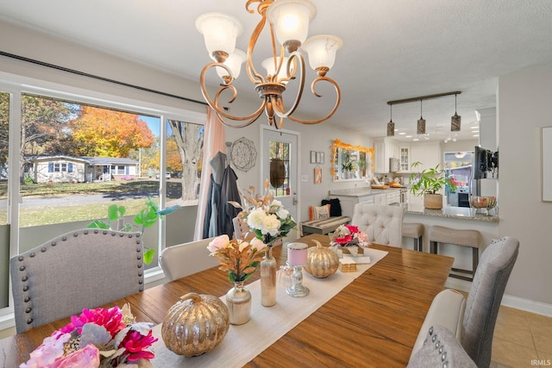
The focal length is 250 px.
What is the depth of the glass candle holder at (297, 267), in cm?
120.5
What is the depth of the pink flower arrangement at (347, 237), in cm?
169.3
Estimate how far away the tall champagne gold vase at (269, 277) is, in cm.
108.7
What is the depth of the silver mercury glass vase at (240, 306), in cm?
96.5
